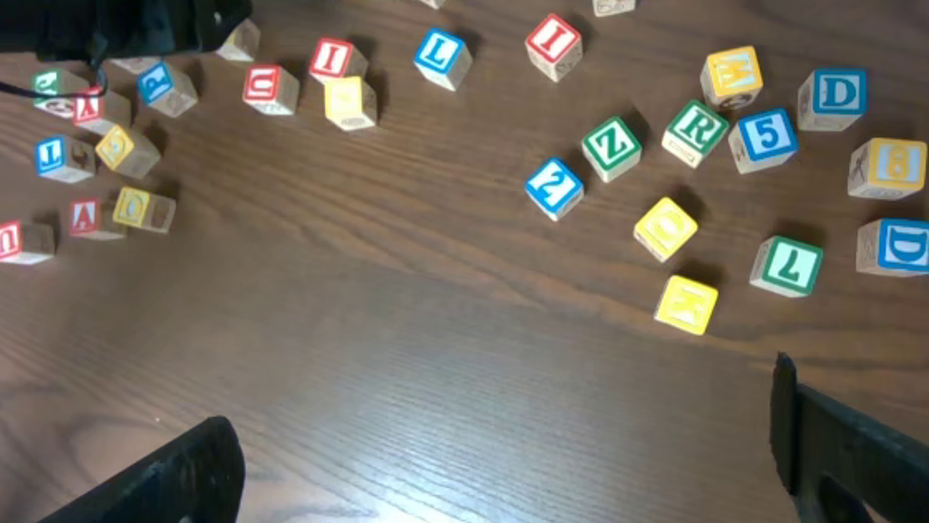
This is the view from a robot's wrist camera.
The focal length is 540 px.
Rotate the picture so its left edge becomes the top. Is the yellow cube seen at (687, 301) now below or above the block seen at (886, 165)?
above

If the photo were a map with north at the top, would the block seen at (886, 165) be north of the yellow cube seen at (687, 301)?
yes

Approaching the yellow cube seen at (687, 301) to sweep it apart from the block seen at (886, 165): come at it from the right or left, in camera terms?
right

